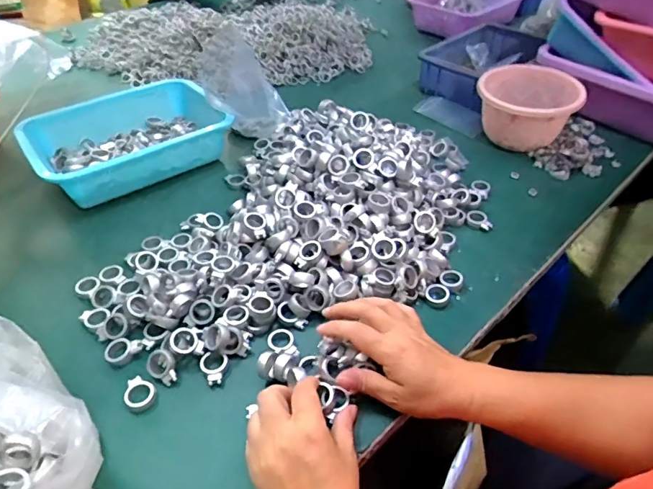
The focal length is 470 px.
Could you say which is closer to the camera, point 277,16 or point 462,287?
point 462,287

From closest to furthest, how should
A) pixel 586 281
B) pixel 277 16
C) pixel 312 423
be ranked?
pixel 312 423
pixel 277 16
pixel 586 281

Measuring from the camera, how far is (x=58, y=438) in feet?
1.12

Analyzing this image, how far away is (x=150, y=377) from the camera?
433 mm

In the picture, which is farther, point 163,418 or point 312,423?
point 163,418

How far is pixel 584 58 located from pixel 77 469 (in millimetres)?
760

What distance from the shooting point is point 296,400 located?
14.39 inches

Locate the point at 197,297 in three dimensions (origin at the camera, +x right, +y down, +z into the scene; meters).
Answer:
(-0.134, 0.055, 0.488)

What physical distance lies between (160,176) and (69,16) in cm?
204.0

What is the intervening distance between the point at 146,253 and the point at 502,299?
40.2 centimetres

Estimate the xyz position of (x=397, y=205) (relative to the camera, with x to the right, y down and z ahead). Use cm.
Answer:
(8.1, -4.5, 53.9)

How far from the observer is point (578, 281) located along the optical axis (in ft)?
4.45

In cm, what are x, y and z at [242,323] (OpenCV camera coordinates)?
(-8.4, 7.9, 46.9)

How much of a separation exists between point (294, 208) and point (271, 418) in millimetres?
246

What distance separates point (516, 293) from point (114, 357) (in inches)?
16.29

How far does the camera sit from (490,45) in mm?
833

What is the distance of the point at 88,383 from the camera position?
0.43 m

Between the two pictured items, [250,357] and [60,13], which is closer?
[250,357]

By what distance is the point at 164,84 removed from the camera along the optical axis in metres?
0.75

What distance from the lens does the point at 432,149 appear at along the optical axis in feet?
2.27

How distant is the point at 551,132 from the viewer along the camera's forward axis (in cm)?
64.6

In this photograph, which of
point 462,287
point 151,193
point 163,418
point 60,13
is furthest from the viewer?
point 60,13

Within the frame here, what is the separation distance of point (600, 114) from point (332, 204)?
0.46 m
